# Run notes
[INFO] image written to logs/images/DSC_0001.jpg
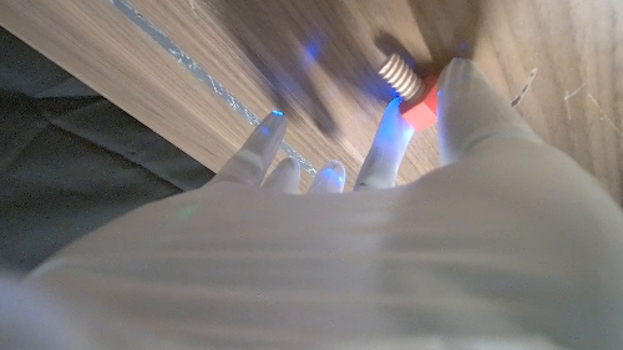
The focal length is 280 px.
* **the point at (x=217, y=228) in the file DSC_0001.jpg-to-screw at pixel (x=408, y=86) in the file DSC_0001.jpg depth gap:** 2.3 inches
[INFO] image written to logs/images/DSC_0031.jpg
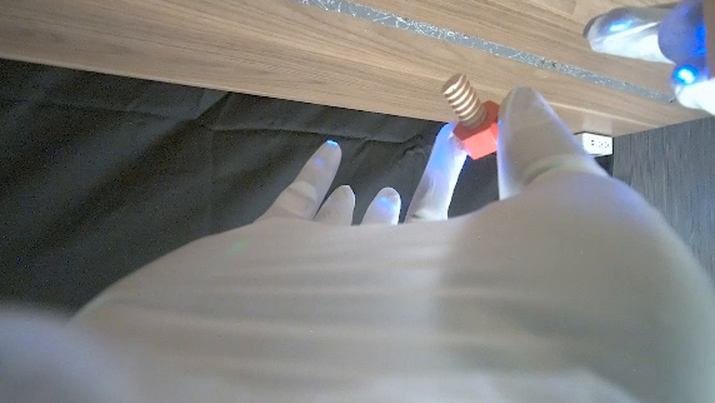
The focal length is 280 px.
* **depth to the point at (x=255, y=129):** 20.1 inches
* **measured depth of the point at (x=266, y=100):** 20.3 inches
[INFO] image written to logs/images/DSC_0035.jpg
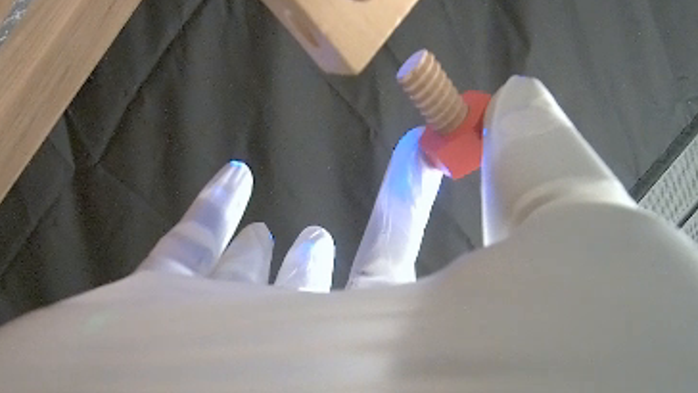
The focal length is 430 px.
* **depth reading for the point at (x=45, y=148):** 20.7 inches
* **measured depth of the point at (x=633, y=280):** 2.5 inches
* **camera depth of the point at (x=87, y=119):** 21.2 inches
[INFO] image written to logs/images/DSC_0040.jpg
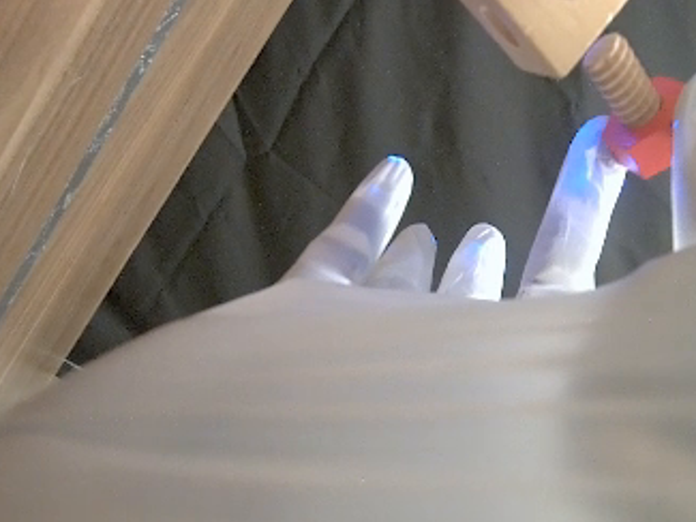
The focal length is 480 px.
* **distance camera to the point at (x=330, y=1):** 22.3 inches
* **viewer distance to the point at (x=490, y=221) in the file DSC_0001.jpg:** 2.3 inches
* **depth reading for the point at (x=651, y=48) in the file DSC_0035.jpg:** 32.3 inches
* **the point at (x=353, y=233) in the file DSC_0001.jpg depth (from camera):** 2.5 inches
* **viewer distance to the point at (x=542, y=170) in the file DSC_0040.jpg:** 24.0 inches
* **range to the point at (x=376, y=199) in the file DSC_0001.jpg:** 2.7 inches
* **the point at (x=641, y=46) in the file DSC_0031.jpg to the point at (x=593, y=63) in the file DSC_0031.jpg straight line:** 12.5 inches
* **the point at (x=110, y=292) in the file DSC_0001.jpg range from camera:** 2.5 inches
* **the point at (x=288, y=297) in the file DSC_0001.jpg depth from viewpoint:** 2.3 inches
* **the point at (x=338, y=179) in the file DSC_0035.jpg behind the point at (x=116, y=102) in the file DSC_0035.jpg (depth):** 4.6 inches
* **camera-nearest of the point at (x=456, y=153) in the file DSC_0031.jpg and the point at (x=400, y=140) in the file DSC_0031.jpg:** the point at (x=456, y=153) in the file DSC_0031.jpg
